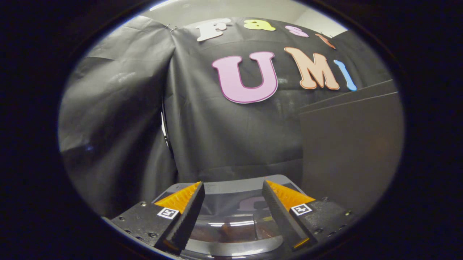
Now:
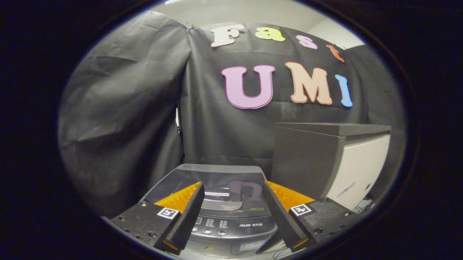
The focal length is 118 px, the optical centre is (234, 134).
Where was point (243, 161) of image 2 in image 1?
[255, 170]
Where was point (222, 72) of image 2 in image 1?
[214, 64]
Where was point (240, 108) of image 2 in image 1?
[241, 103]
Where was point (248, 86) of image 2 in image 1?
[247, 76]
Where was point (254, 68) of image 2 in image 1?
[251, 55]
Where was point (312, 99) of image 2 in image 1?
[321, 85]
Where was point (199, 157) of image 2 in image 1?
[197, 172]
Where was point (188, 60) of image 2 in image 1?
[172, 57]
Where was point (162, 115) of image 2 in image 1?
[142, 120]
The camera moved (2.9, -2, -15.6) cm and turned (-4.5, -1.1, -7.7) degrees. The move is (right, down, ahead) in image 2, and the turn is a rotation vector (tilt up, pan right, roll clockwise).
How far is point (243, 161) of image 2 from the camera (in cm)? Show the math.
Match in image 1: (255, 170)
Lens distortion: too large to triangulate
Depth by eye ≈ 69.3 cm
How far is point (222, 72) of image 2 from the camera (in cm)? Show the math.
Match in image 1: (214, 64)
Lens distortion: too large to triangulate
Depth by eye ≈ 61.0 cm
